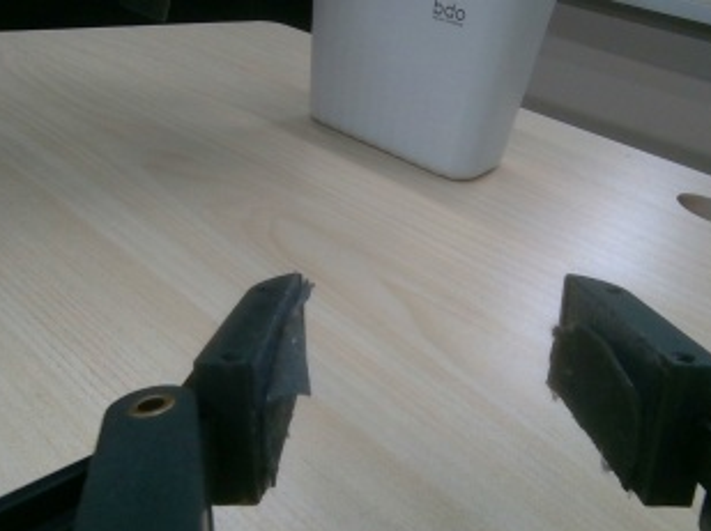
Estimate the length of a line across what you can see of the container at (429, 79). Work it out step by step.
Actual size ≈ 14.5 cm
Edge pixels: (311, 89), (525, 89)
Size in the image = 525 - 311 = 214 px
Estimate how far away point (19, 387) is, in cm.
15.3
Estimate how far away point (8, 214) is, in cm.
21.9
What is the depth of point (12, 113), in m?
0.297
